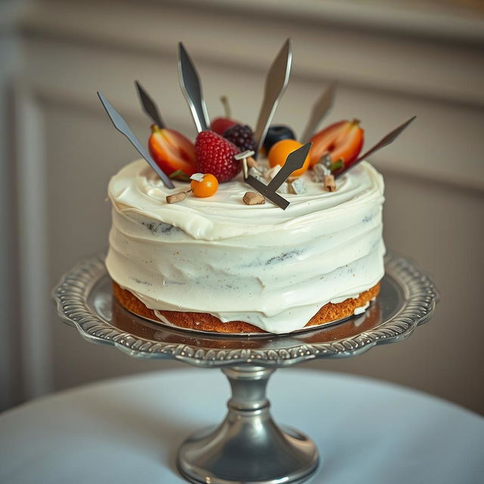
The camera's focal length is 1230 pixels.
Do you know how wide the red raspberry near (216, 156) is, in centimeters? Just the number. 2.7
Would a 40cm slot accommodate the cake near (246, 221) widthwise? yes
